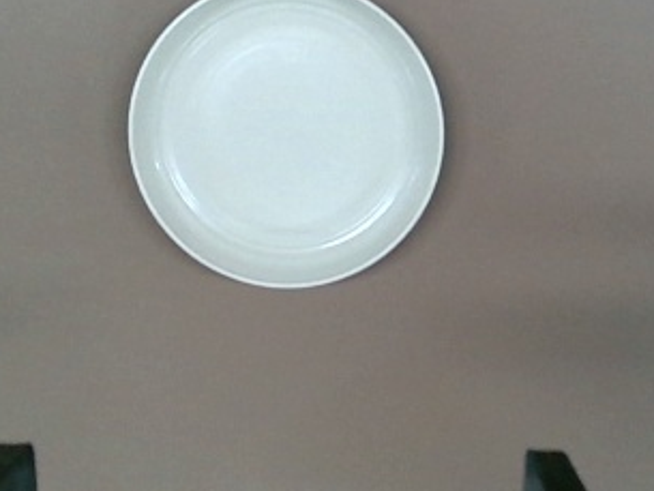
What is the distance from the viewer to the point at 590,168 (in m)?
0.544

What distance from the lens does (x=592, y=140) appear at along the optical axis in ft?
1.766

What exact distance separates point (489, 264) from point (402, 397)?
0.371 feet

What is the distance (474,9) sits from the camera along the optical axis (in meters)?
0.517

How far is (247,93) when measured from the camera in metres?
0.531

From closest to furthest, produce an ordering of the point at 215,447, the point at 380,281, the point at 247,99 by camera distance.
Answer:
the point at 247,99
the point at 380,281
the point at 215,447

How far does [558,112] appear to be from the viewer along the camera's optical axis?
534mm

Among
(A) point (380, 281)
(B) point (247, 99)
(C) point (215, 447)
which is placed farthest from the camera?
(C) point (215, 447)

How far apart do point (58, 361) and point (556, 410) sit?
0.350 m

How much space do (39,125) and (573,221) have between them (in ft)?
1.183

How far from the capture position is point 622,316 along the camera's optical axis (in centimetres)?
57.2

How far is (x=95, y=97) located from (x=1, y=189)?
0.300 ft

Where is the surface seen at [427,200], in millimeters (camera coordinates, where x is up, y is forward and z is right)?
(29, 531, 65)

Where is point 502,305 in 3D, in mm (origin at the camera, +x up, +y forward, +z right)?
(-40, 572, 120)

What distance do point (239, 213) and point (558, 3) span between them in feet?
0.814

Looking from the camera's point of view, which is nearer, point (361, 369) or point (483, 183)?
point (483, 183)

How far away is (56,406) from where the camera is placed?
1.974 ft

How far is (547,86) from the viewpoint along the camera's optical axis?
0.530 metres

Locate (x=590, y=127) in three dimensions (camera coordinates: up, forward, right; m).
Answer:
(0.078, 0.536, 0.173)

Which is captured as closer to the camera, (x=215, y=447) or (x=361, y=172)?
(x=361, y=172)

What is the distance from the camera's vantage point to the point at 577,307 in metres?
0.571

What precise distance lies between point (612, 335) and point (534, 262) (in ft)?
0.251

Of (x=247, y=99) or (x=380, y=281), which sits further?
(x=380, y=281)
